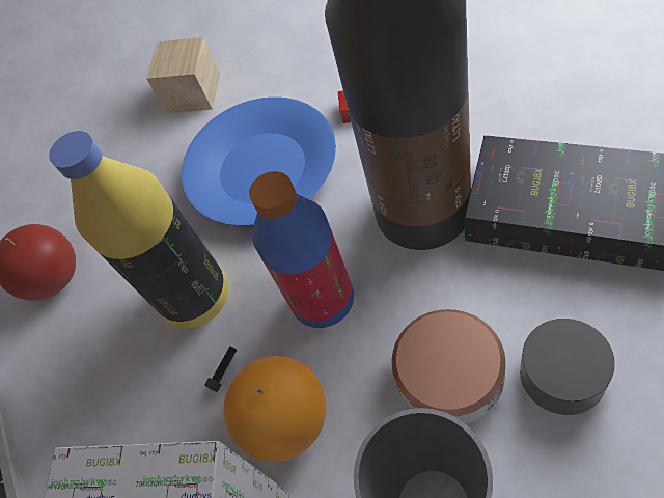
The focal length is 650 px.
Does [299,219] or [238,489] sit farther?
[299,219]

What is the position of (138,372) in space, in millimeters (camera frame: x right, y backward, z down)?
(-170, -575, 109)

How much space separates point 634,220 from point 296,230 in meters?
0.270

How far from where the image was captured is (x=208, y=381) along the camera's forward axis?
1.786ft

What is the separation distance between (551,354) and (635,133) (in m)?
0.249

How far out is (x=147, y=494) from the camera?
34.7 cm

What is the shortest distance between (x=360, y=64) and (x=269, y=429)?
25.4 centimetres

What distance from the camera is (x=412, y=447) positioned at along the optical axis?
44.2 centimetres

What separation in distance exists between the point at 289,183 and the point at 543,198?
227 millimetres

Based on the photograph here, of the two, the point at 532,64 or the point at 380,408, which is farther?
the point at 532,64

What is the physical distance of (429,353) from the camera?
0.496 metres

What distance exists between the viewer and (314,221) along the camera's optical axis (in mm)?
463

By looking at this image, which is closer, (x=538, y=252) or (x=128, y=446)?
(x=128, y=446)

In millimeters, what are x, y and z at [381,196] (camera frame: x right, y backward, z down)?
(40, -531, -43)

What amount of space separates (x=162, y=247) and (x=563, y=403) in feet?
1.024

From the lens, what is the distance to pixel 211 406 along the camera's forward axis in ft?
1.792

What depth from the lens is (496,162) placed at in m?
0.567

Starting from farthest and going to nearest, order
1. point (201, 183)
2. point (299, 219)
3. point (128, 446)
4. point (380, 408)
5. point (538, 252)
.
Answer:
point (201, 183)
point (538, 252)
point (380, 408)
point (299, 219)
point (128, 446)

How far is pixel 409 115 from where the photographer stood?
431 millimetres

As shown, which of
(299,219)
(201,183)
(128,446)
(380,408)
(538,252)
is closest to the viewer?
(128,446)

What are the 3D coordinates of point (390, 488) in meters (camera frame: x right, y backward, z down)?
(0.041, -0.453, 0.166)

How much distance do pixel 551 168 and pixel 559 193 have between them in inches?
1.03

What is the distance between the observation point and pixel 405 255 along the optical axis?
0.582m
